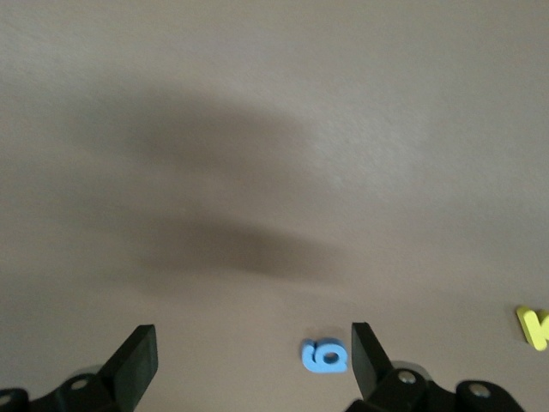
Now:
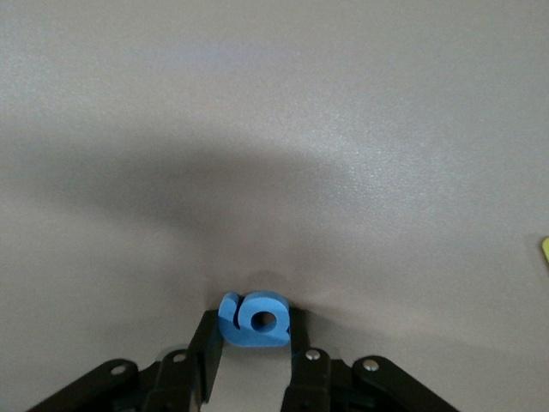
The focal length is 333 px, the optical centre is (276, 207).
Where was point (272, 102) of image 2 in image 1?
[350, 227]
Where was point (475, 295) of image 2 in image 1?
[472, 340]
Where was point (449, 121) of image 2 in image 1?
[462, 237]
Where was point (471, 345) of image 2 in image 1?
[467, 369]
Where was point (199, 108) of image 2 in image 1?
[303, 231]
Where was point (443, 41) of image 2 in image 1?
[462, 189]
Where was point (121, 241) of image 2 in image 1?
[250, 309]
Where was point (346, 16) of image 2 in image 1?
[400, 174]
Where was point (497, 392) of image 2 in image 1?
hidden
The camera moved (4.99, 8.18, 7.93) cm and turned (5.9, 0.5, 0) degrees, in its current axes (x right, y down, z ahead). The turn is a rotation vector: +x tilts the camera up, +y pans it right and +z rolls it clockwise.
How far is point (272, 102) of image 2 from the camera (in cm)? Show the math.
Match in image 1: (350, 227)
Lens distortion: small
Corrected for the turn = (350, 227) rotated by (-5.9, -0.5, 0) degrees = (348, 262)
Parallax in y = 262 - 102 = 160 px
Pixels from centre = 262 - 207 = 55 px
Depth = (focal length × move down - pixels from centre × move ahead) / parallax = (333 × 8.18 - 55 × 7.93) / 160 = (2723.94 - 436.15) / 160 = 2287.79 / 160 = 14.3 cm
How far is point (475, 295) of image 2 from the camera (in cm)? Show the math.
Match in image 1: (472, 340)
Lens distortion: small
Corrected for the turn = (472, 340) rotated by (-5.9, -0.5, 0) degrees = (477, 381)
Parallax in y = 381 - 295 = 86 px
Pixels from centre = 381 - 207 = 174 px
Depth = (focal length × move down - pixels from centre × move ahead) / parallax = (333 × 8.18 - 174 × 7.93) / 86 = (2723.94 - 1379.82) / 86 = 1344.12 / 86 = 15.6 cm
